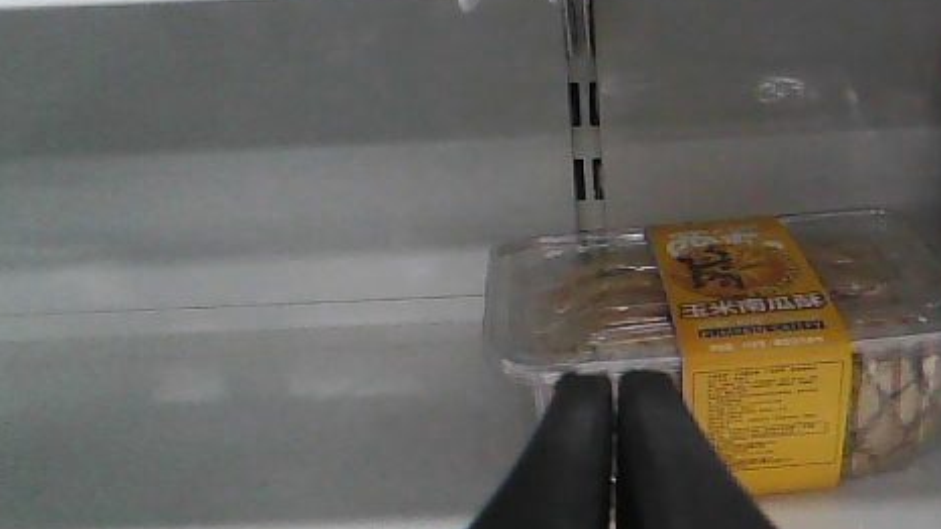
Query: What's the physical length of the yellow label?
Result: approx. 14.4 centimetres
Query: Planning a pinch grasp on the yellow label: how wide is it?
Result: approx. 7.2 centimetres
Query: Report the depth value at the yellow label.
Result: approx. 42.5 centimetres
